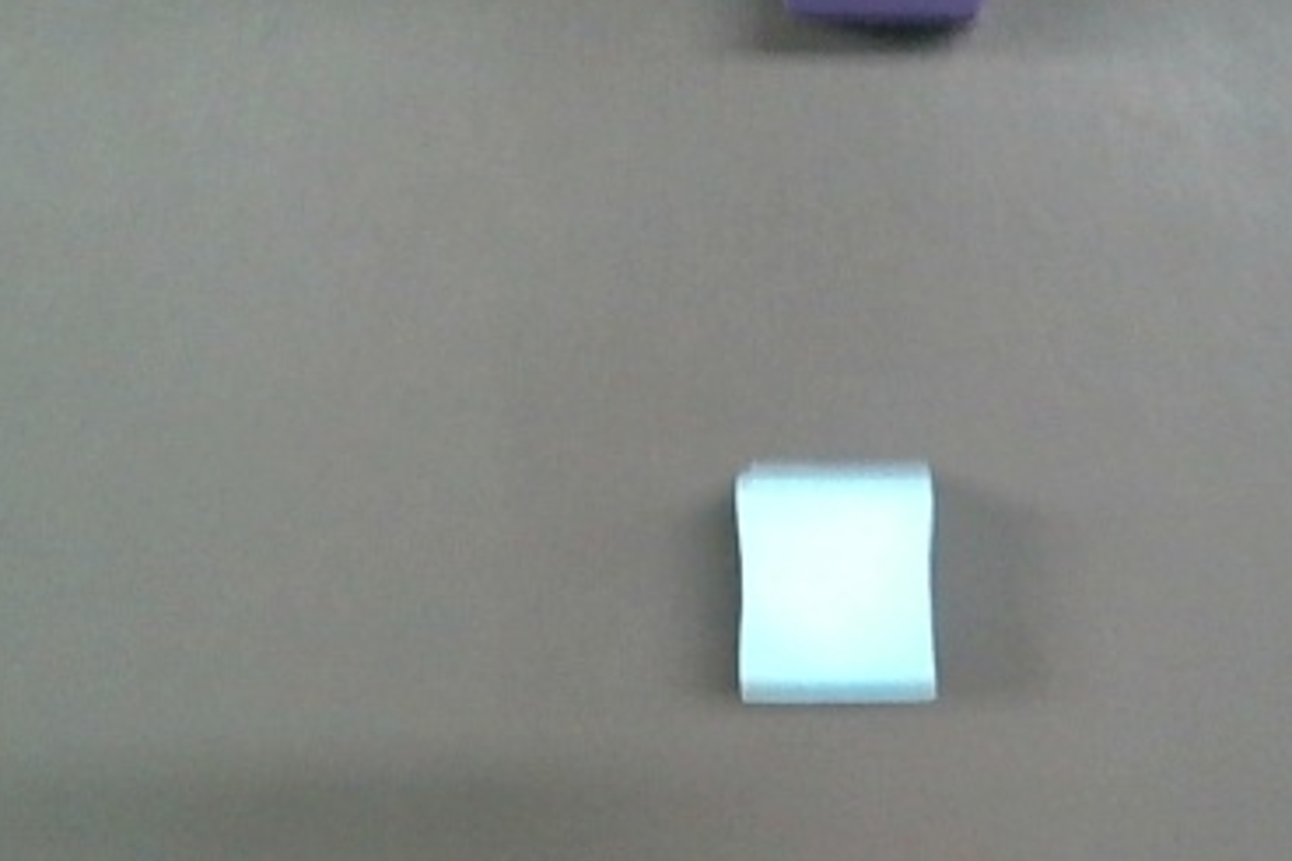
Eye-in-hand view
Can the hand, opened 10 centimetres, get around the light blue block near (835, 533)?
yes
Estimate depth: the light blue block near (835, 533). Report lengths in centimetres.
Around 42.6 centimetres.
